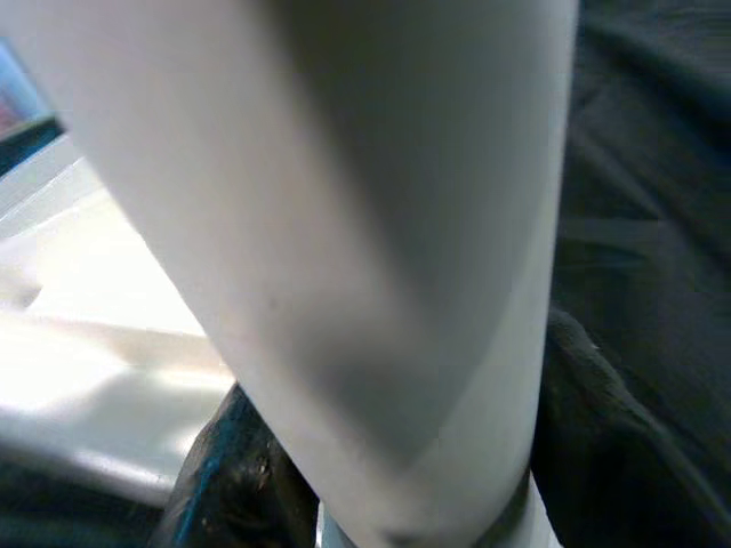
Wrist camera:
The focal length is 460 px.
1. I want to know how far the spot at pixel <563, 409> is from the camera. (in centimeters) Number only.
6.0
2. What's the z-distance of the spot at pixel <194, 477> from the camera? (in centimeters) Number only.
5.8
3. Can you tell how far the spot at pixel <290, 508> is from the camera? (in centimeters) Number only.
6.2
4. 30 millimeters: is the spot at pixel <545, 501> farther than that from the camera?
Yes.
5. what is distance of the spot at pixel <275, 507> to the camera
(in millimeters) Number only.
60
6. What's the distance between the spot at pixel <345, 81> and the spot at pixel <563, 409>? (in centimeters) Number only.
4.9
